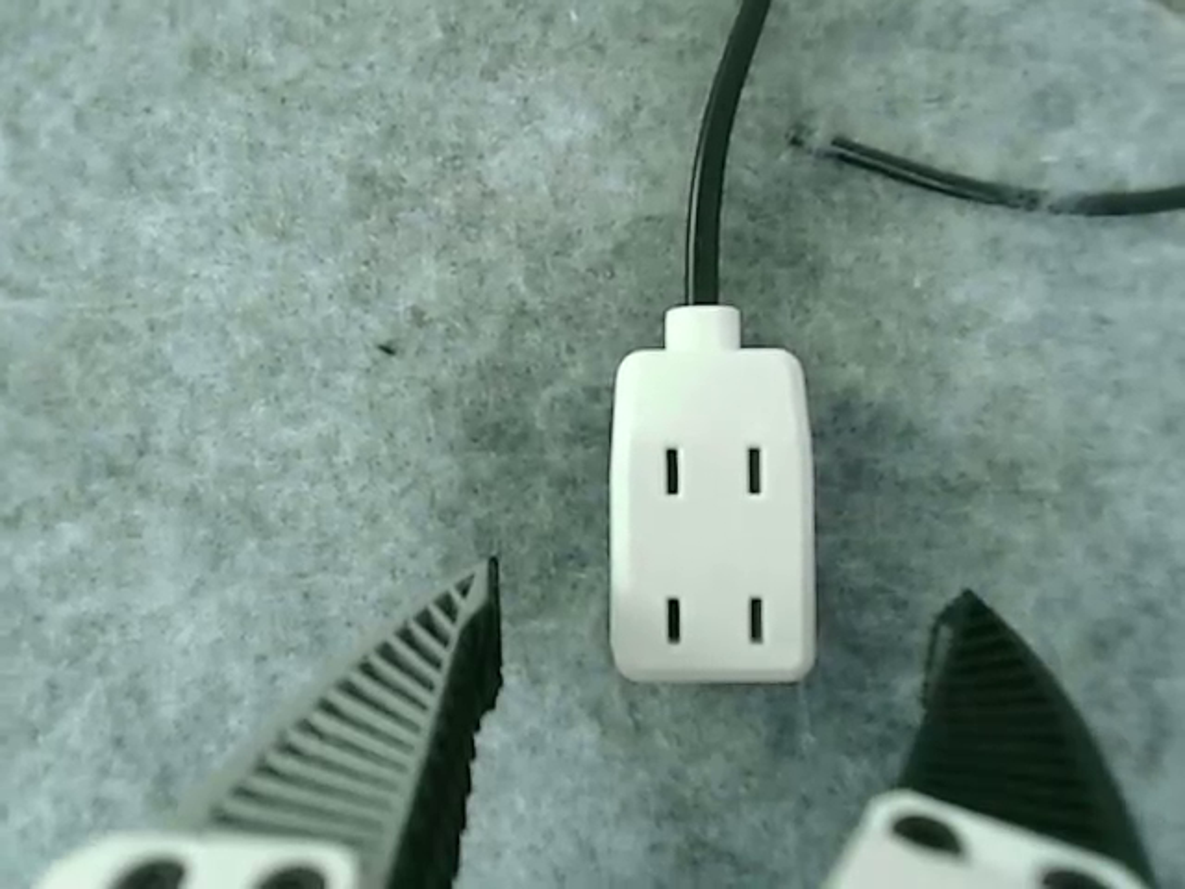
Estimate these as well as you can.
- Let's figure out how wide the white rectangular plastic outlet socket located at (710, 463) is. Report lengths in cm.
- 2.7 cm
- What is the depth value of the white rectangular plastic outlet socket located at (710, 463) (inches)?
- 4.5 in
